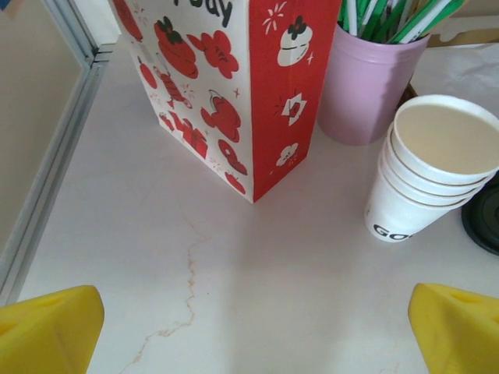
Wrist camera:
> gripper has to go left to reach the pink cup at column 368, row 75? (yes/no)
No.
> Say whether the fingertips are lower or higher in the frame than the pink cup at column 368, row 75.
Lower.
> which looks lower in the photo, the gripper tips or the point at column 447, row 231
The gripper tips.
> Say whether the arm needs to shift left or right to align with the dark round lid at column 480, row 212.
Right.
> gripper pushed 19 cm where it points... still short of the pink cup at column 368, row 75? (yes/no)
Yes.
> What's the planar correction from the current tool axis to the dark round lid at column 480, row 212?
Right 26.4 cm; down 10.7 cm.
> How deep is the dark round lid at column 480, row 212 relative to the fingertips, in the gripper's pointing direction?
About 23.6 cm.
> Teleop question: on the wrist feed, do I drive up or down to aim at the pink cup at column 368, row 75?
Up.
